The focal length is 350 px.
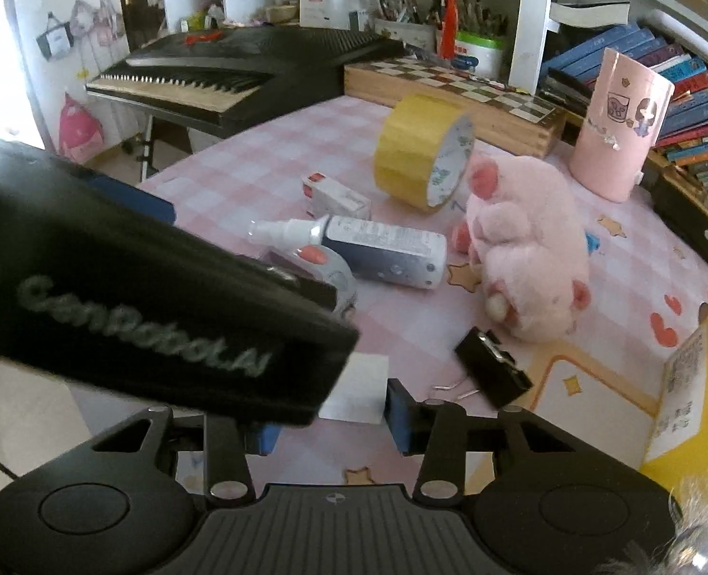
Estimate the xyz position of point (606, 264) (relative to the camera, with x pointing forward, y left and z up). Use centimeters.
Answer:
(24.4, -21.1, 2.1)

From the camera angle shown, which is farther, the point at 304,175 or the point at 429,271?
the point at 304,175

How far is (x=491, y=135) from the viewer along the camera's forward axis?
1.183 ft

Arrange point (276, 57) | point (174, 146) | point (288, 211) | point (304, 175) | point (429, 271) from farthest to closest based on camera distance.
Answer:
1. point (174, 146)
2. point (276, 57)
3. point (304, 175)
4. point (288, 211)
5. point (429, 271)

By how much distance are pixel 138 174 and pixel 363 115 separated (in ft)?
6.08

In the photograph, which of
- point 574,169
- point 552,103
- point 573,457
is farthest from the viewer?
point 552,103

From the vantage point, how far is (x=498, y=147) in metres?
0.36

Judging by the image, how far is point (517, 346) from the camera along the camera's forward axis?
0.623 ft

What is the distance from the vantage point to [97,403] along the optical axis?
15.3cm

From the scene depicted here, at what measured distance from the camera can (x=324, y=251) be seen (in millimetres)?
177

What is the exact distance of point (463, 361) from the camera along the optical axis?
0.587ft

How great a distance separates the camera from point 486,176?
0.582 feet

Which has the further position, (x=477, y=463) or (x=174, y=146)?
(x=174, y=146)

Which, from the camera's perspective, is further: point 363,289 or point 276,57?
point 276,57

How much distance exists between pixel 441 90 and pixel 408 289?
287mm

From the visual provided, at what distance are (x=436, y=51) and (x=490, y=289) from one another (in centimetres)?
67.1

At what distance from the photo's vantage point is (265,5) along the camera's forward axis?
80.0 cm

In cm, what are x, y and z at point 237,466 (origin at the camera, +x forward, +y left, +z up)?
(6.1, 2.3, -3.5)

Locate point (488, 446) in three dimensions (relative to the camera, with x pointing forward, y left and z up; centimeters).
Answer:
(8.3, -3.6, -4.1)

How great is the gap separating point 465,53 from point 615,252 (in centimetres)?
42.9

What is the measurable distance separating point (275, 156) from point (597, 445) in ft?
1.14

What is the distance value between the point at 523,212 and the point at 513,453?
0.14 meters

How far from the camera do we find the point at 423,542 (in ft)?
0.14
